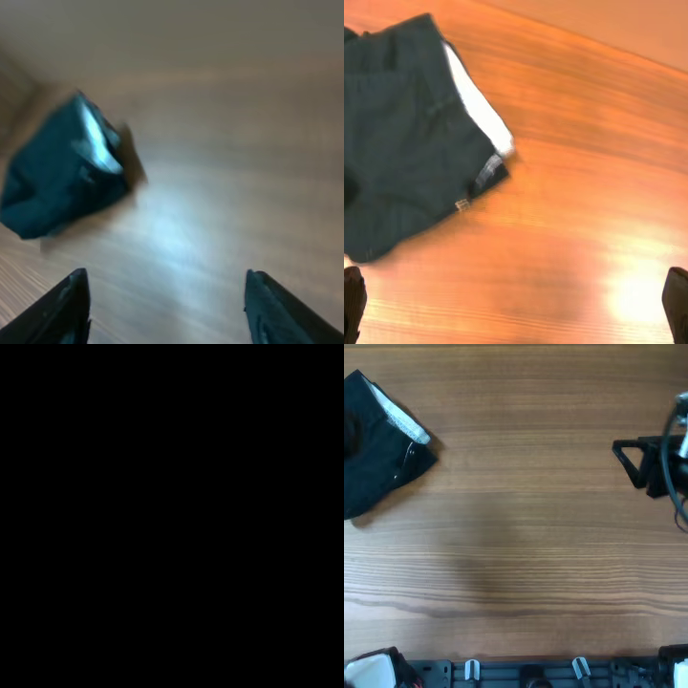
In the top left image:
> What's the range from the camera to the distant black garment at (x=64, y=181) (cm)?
about 54.8 cm
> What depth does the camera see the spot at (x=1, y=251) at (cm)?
about 66.6 cm
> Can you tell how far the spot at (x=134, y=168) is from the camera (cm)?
about 60.2 cm
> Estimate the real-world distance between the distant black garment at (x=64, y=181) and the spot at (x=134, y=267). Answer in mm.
about 196 mm
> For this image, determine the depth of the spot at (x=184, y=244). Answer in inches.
about 18.5 in
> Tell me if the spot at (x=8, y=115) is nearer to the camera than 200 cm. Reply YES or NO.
YES
